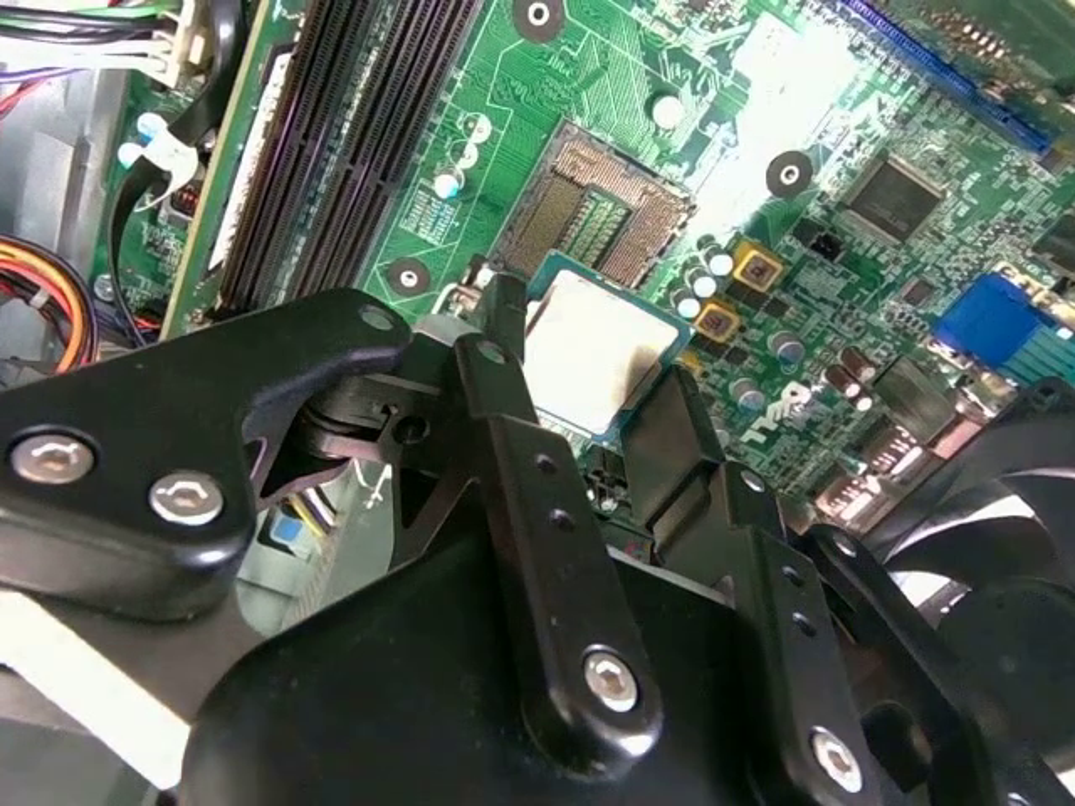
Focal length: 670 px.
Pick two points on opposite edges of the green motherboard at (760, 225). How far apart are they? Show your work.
True size ≈ 15.4 cm
Edges: (449, 83), (944, 310)
Apparent size = √((944 - 449)² + (310 - 83)²) = 545 px
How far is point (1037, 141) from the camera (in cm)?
15.9
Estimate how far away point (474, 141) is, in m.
0.170
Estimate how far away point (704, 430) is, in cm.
13.5
